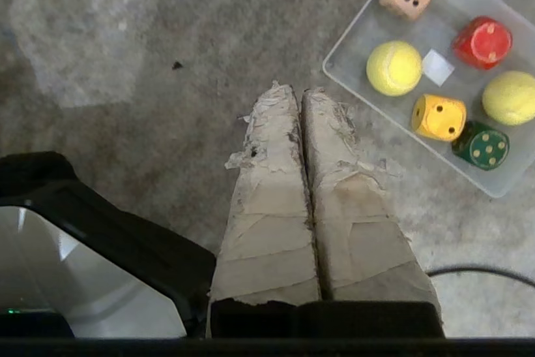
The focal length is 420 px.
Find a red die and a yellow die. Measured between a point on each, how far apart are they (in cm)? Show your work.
Red die: pixel (482, 44), depth ≈ 48.0 cm
Yellow die: pixel (438, 117), depth ≈ 49.4 cm
Gap in the image plane ≈ 9.6 cm
Depth gap = 49.4 − 48.0 = 1.4 cm
Straight-line distance = √(gap in the image plane² + depth gap²) = √(9.6² + 1.4²) = 9.7 cm
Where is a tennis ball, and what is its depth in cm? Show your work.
Position in the image: (395, 61)
Edge pixels: (366, 68), (421, 68)
Apparent size = 421 − 366 = 55 px
Actual size ≈ 6.3 cm
Distance = focal length × actual size ÷ apparent size = 420 × 6.3 ÷ 55 = 48.1 cm
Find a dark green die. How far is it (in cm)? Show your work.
Position in the image: (482, 143)
Edge pixels: (461, 135), (505, 157)
Apparent size = √((505 − 461)² + (157 − 135)²) = 49 px
Actual size ≈ 5.7 cm
Distance = focal length × actual size ÷ apparent size = 420 × 5.7 ÷ 49 = 48.9 cm
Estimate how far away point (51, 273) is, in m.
0.34
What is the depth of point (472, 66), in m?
0.51
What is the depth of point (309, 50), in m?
0.55
